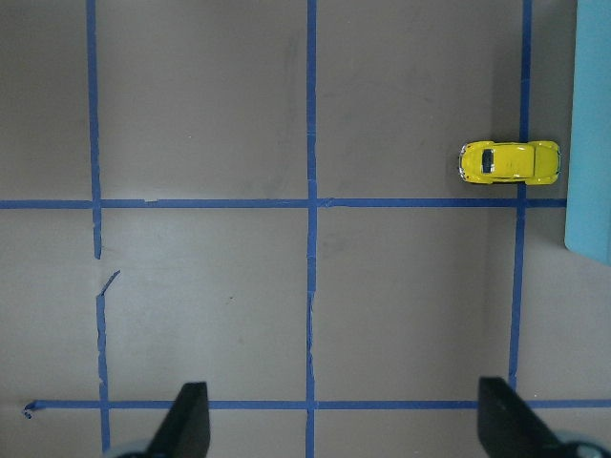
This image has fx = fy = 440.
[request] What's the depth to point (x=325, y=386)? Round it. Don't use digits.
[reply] fifty-three centimetres
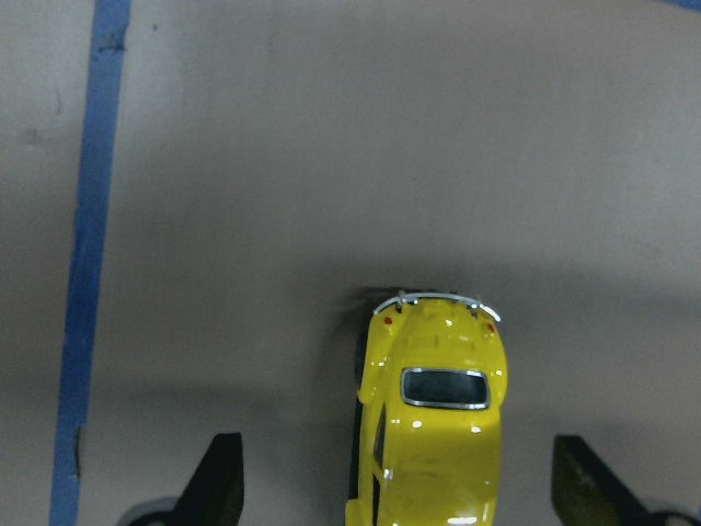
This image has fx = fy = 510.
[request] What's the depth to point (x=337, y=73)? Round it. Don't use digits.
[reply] sixteen centimetres
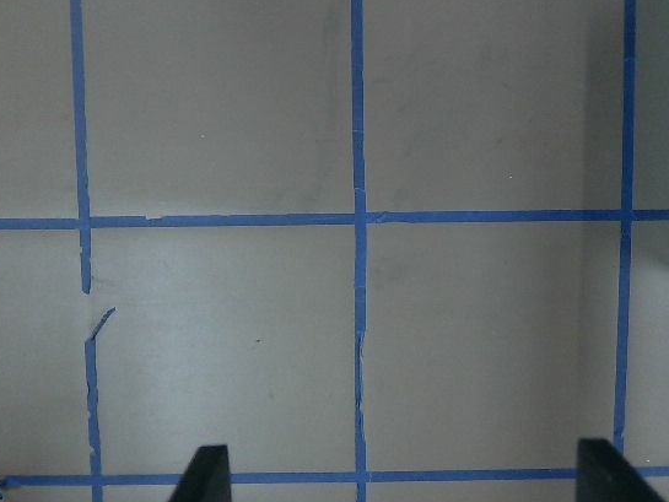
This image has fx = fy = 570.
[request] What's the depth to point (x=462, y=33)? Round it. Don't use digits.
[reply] forty-nine centimetres
